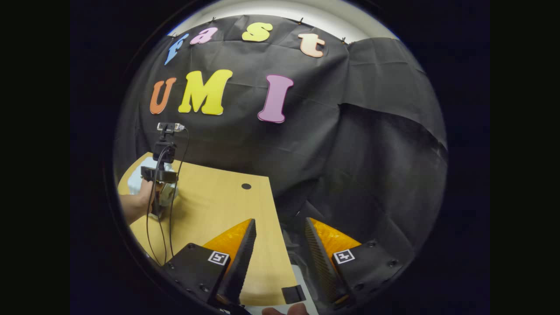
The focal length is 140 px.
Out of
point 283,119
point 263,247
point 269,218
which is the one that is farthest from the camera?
point 283,119

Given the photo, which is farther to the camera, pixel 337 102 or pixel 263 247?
pixel 337 102

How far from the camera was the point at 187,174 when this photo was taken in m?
0.72

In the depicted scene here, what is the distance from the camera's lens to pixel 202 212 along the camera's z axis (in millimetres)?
514

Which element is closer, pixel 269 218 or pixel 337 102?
pixel 269 218

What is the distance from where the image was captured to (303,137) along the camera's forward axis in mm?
919

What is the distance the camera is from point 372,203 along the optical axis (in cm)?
68.5

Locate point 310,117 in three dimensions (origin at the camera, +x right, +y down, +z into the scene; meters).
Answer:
(0.220, -0.399, 0.861)

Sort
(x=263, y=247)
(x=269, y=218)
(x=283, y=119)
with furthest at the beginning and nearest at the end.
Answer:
1. (x=283, y=119)
2. (x=269, y=218)
3. (x=263, y=247)

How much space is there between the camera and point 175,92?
0.60m

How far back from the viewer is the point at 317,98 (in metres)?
0.81

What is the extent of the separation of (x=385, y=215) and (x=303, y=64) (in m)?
1.13

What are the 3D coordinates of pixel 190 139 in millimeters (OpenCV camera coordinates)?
(-545, -225, 762)

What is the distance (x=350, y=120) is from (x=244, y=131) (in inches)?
27.65

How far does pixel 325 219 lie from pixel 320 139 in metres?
0.68

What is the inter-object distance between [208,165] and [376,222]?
1.12 meters

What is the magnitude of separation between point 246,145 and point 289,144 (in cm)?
27.5

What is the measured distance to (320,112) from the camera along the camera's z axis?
85.9 cm

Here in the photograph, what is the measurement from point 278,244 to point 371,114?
3.044 feet

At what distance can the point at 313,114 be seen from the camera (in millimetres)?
854

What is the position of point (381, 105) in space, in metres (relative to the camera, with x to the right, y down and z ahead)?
(0.609, -0.431, 0.587)

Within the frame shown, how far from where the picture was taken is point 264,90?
70.5cm
